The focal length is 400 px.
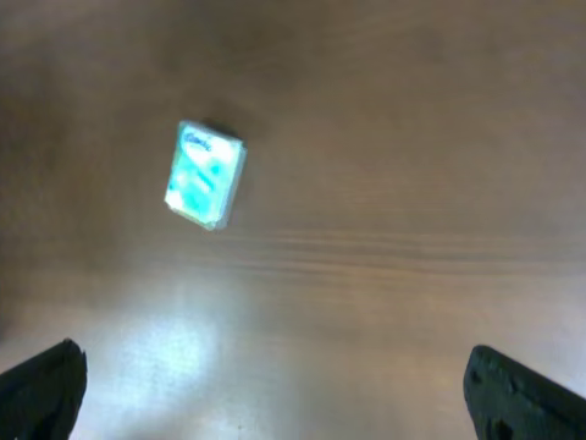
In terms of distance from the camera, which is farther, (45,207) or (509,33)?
(45,207)

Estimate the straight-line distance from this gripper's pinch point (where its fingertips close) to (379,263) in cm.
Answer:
21.9

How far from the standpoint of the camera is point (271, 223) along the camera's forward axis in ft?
1.115

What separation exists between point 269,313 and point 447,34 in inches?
10.05

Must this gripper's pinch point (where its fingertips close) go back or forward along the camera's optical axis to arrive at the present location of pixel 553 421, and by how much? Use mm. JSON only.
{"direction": "back", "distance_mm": 27}

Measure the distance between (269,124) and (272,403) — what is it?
0.254 metres

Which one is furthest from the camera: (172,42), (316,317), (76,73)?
(76,73)

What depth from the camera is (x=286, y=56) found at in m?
0.312

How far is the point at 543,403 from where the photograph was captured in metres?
0.070

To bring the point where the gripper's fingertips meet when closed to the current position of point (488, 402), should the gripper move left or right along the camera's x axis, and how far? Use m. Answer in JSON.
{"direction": "right", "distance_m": 0.047}

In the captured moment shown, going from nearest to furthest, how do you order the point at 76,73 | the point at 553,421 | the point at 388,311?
the point at 553,421 → the point at 388,311 → the point at 76,73

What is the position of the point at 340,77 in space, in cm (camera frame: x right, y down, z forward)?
(3.5, -10.6, 29.6)

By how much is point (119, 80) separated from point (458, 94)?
322 millimetres

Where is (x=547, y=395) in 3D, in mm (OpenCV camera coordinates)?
(44, 31, 71)

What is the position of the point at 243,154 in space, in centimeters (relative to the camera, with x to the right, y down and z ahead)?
(-4.3, -5.6, 33.8)

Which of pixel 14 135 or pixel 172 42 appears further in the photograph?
pixel 14 135

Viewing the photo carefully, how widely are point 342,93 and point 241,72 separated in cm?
9.3

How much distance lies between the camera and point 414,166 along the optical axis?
281mm

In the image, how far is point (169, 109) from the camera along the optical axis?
0.372 meters

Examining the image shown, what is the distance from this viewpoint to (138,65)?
15.02 inches

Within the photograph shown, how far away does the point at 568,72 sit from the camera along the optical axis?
236mm

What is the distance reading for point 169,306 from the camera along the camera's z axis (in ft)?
1.344

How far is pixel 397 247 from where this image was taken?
0.295m

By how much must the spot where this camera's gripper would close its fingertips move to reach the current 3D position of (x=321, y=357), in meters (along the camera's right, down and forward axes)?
(0.029, 0.082, 0.243)

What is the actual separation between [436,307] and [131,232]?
310mm

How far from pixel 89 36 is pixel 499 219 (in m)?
0.424

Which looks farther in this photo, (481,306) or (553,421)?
(481,306)
